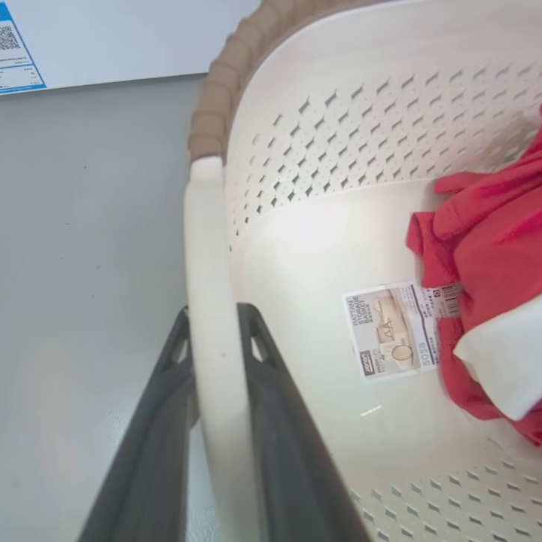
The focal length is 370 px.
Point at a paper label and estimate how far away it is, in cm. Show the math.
Pixel: (396, 311)
Endpoints: (400, 283), (417, 373)
Size in the image = sqrt((417 - 400)^2 + (373 - 283)^2) = 92 px
True size ≈ 5.9 cm
Distance = focal length * true size / size in the image = 370 * 5.9 / 92 = 23.7 cm
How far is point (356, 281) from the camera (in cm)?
24.4
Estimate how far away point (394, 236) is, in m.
0.245
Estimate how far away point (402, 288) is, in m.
0.244
